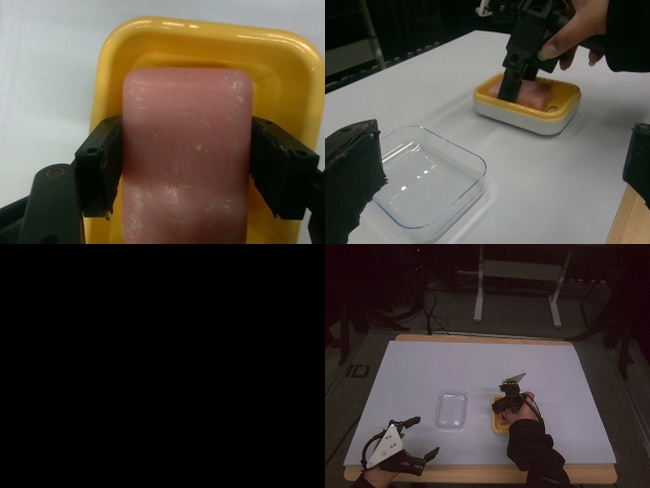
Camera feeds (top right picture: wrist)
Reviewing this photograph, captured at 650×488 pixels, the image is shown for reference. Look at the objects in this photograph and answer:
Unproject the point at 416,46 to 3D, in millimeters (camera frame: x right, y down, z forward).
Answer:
(-689, -732, 2402)

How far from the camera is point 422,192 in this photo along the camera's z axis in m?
0.251

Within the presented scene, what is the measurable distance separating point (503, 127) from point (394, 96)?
0.701 ft

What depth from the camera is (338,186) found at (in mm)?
66

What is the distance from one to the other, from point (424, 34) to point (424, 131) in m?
2.317

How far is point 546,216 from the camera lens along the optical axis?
0.724 feet

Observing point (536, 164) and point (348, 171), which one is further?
point (536, 164)

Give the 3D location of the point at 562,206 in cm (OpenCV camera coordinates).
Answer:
(6.7, 7.6, 22.9)

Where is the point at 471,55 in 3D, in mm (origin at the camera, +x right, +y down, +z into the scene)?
(-37, -154, 582)

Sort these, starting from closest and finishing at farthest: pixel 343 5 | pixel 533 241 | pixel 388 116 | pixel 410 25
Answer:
pixel 533 241
pixel 388 116
pixel 343 5
pixel 410 25

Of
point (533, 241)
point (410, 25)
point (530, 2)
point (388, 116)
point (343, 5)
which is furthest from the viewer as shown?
point (410, 25)

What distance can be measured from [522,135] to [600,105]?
0.438 ft

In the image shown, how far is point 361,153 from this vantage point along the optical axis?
3.01 inches

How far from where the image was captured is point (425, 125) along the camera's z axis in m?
0.350

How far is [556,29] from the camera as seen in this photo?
287mm

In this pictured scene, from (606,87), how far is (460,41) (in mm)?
417

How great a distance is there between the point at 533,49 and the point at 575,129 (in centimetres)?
11.9

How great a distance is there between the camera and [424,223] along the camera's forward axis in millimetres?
221

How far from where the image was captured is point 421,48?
2454 mm

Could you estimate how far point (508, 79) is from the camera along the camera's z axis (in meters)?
0.298

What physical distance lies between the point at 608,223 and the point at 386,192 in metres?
0.209

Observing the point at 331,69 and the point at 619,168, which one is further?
the point at 331,69
